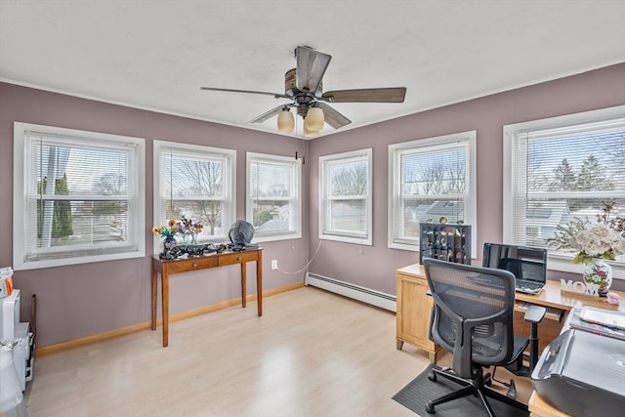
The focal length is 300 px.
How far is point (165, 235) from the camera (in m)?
3.14
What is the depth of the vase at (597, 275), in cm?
201.6
